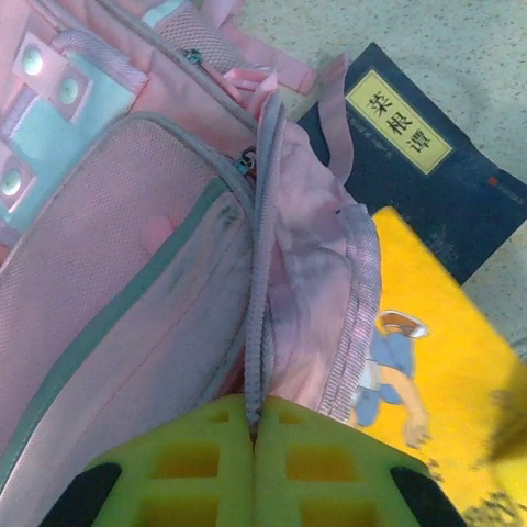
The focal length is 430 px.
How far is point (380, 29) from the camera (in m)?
0.381
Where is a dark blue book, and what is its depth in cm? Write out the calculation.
Location: (424, 165)
Edge pixels: (347, 105), (500, 245)
Size in the image = √((500 − 347)² + (245 − 105)²) = 207 px
Actual size ≈ 16.3 cm
Depth = focal length × actual size ÷ size in the image = 430 × 16.3 ÷ 207 = 33.9 cm
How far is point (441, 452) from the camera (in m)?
0.201
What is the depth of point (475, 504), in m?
0.193
